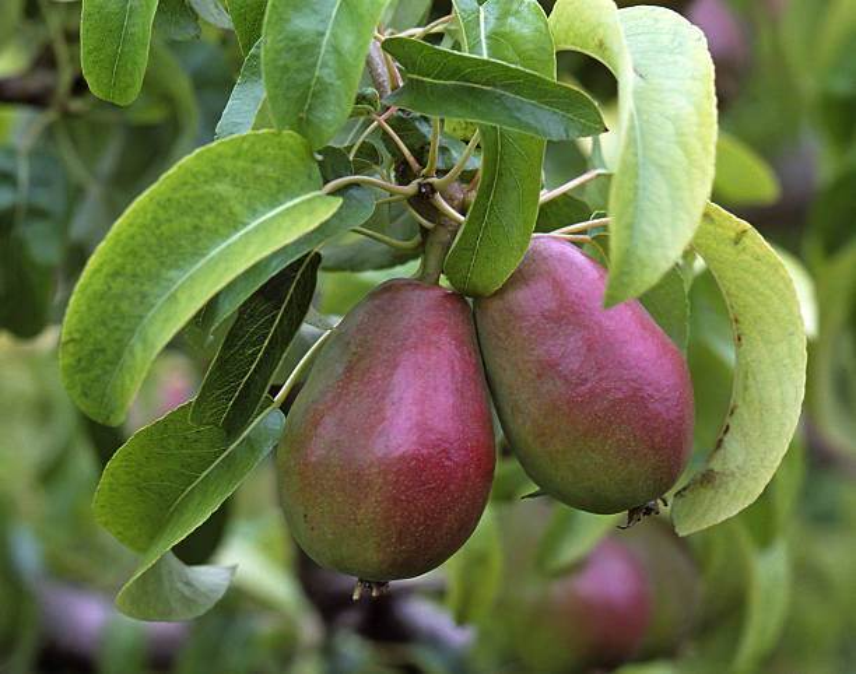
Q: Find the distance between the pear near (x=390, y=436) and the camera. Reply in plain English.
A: The camera is 497 mm from the pear near (x=390, y=436).
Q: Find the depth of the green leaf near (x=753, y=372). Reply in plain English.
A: Roughly 534 mm.
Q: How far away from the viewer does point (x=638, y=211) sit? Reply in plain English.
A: The depth is 444 mm.
